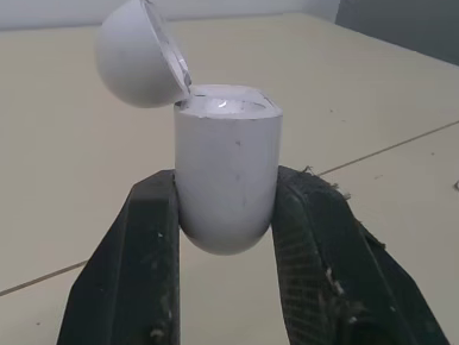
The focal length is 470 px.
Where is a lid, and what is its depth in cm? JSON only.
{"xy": [142, 63], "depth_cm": 8.1}
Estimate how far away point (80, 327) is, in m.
0.061
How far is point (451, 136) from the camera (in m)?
0.423
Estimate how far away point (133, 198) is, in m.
0.077
